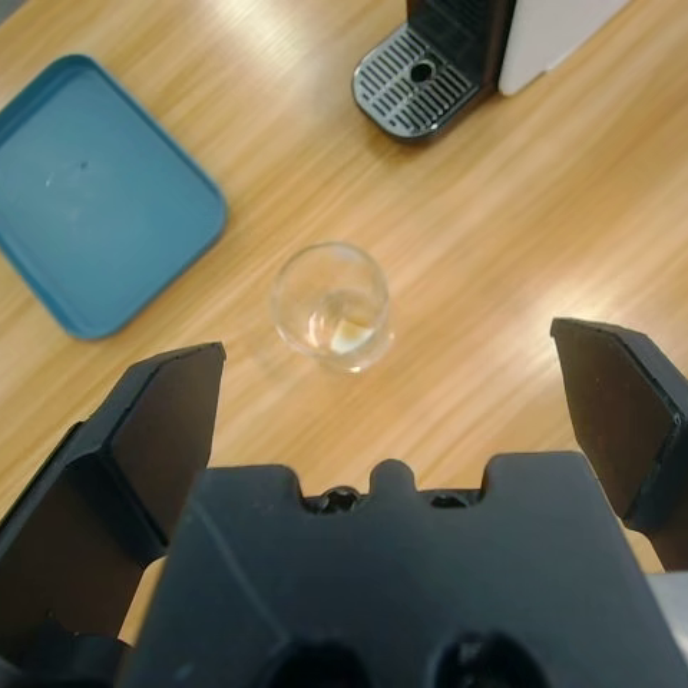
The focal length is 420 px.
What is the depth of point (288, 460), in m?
0.32
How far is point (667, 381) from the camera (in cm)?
8.1
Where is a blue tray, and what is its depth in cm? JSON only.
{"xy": [83, 192], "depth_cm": 35.9}
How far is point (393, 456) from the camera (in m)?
0.32
